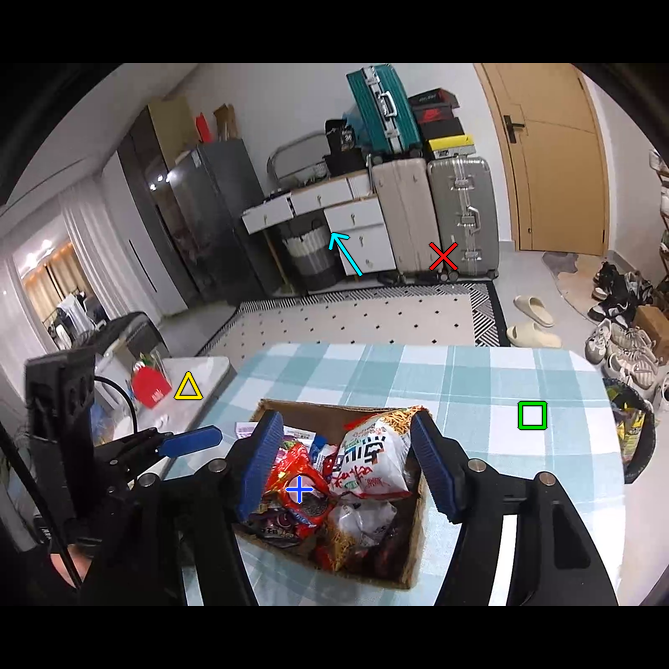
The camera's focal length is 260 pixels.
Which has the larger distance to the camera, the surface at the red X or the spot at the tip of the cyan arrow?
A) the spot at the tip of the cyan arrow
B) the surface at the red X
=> A
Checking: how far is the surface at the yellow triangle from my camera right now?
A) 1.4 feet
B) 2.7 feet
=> B
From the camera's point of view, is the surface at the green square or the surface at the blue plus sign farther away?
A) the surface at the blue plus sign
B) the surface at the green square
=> B
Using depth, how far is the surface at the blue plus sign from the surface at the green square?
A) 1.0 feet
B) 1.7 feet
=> A
